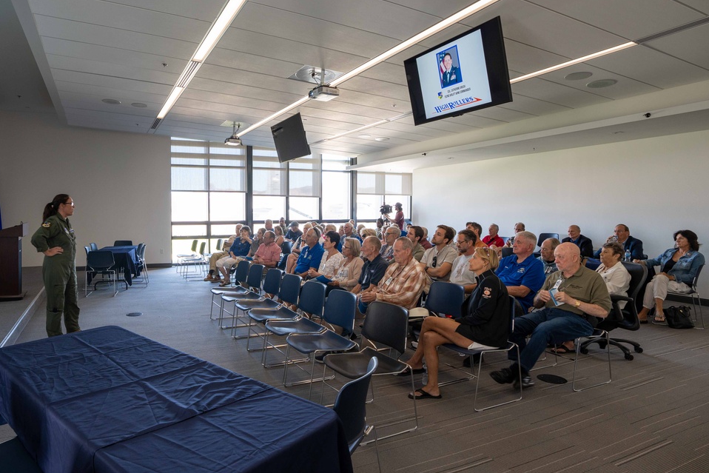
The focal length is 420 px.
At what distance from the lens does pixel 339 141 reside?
11.2m

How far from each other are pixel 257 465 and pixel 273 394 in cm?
50

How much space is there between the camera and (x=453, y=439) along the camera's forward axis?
9.66ft

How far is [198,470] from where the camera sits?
132cm

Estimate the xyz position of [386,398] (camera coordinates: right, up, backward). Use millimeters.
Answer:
(277, -1391, -3611)

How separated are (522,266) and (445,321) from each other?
4.84 feet

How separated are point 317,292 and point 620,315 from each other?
2978mm

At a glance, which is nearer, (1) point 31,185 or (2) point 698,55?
(2) point 698,55

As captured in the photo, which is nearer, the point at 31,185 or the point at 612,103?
the point at 612,103

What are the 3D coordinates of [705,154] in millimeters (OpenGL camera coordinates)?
(6107, 1429, -7265)

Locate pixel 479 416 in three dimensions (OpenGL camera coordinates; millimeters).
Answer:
(977, -1408, -3288)

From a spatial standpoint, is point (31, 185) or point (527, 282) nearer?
point (527, 282)

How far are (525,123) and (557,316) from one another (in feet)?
18.8

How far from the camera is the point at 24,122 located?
1043 centimetres

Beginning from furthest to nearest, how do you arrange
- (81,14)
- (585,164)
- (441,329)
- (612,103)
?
(585,164), (612,103), (81,14), (441,329)

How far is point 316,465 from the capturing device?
4.93ft

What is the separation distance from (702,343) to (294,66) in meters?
6.30

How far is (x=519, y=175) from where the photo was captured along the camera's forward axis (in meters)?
10.7

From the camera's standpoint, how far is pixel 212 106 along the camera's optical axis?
8.02 meters

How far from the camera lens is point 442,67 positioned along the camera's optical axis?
14.4ft

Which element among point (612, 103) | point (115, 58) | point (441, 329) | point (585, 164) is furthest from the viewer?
point (585, 164)

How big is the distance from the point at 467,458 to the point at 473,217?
9.87m

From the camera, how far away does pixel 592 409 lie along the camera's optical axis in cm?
339
